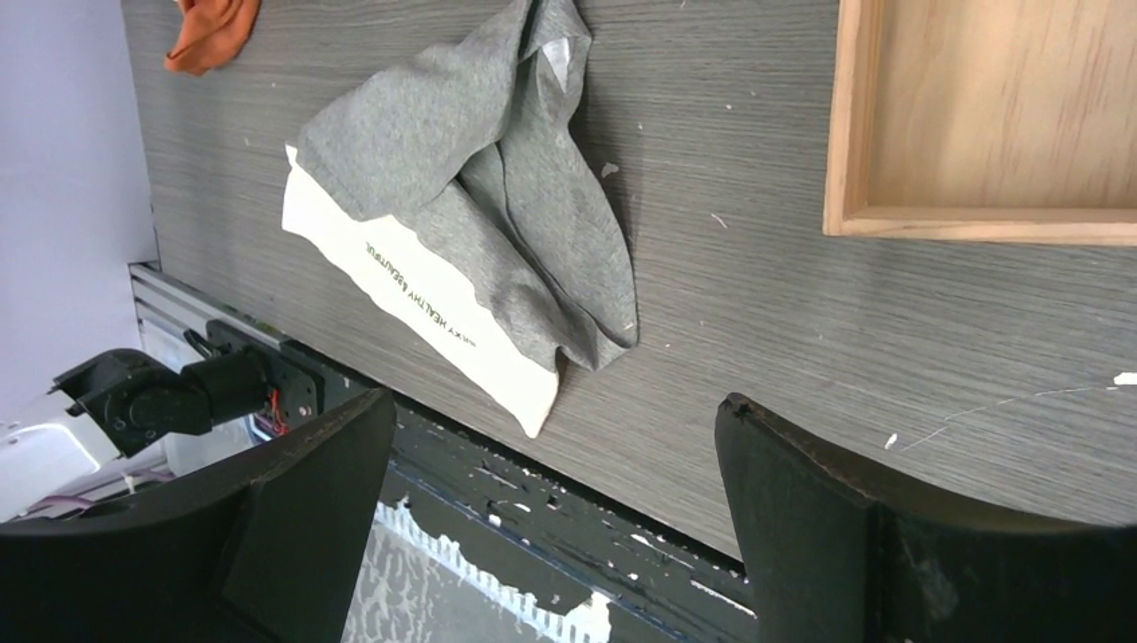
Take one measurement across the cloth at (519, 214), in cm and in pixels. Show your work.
Actual size ≈ 21.4 cm
Opposite edges: (387, 69), (636, 341)
Size in the image = √((636 − 387)² + (341 − 69)²) = 369 px
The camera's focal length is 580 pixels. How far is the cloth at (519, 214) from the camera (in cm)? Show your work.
Depth = focal length × actual size / size in the image = 580 × 21.4 / 369 = 33.6 cm
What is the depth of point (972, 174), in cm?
21.1
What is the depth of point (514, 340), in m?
0.328
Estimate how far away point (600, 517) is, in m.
0.363
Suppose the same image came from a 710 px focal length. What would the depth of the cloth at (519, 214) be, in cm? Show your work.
Depth = focal length × actual size / size in the image = 710 × 21.4 / 369 = 41.2 cm
